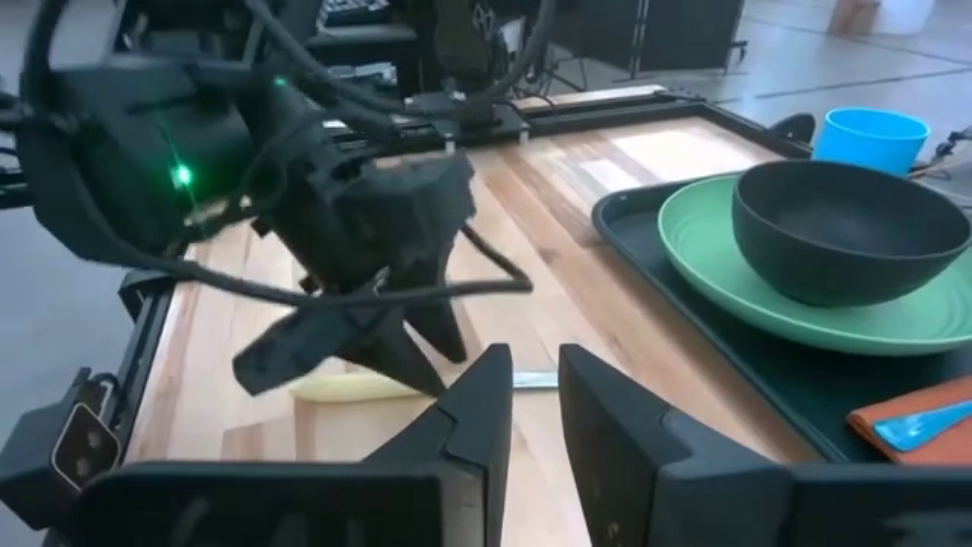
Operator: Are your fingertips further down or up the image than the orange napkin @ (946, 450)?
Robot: The fingertips are further up in the image.
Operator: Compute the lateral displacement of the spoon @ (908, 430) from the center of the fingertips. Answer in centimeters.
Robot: Measured left/right from the fingertips, the spoon @ (908, 430) sits 23.5 cm to the right.
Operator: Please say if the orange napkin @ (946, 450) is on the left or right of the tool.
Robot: To bring the tool in line with the orange napkin @ (946, 450), nudge it right.
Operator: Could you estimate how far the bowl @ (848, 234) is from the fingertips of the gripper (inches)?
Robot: The Euclidean distance from the gripper fingertips to the bowl @ (848, 234) is 16.3 in.
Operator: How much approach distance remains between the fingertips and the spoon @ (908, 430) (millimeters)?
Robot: Looking down the gripper's axis, the fingertips are behind the spoon @ (908, 430) by 140 mm.
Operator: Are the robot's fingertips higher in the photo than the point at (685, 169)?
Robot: No.
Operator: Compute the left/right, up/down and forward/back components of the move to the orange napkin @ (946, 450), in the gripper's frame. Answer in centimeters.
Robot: The hand-frame displacement from the fingertips to the orange napkin @ (946, 450) is 24.6 cm to the right, 13.2 cm down and 12.7 cm forward.
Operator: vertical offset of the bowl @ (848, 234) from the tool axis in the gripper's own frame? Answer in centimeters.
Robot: The up/down move of the end effector in its own frame that lines it up with the bowl @ (848, 234) is 5.4 cm down.
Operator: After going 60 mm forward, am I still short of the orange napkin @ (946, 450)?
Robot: Yes.
